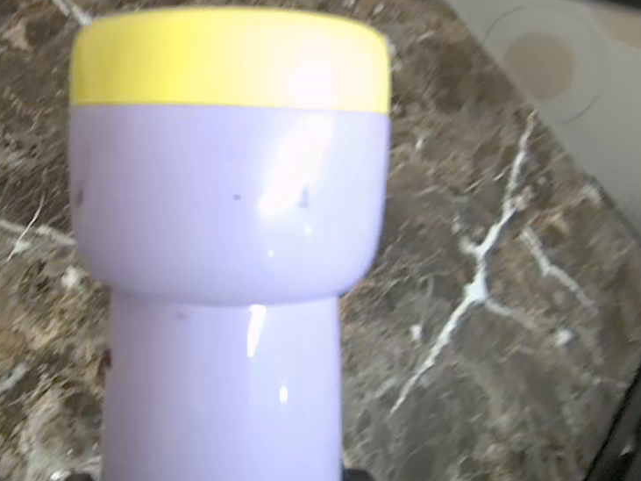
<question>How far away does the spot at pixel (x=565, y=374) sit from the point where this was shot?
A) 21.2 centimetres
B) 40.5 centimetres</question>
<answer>B)</answer>
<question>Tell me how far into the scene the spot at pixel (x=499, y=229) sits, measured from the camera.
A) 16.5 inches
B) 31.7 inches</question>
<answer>A)</answer>
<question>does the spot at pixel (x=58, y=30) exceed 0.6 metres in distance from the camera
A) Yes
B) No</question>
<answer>B)</answer>
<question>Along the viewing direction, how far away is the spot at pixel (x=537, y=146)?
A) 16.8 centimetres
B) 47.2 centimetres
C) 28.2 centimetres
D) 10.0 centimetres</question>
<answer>B)</answer>
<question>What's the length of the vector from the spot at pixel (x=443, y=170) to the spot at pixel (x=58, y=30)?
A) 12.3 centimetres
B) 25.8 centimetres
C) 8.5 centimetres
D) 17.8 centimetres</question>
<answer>B)</answer>
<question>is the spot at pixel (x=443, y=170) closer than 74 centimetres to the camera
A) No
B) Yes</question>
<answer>B)</answer>
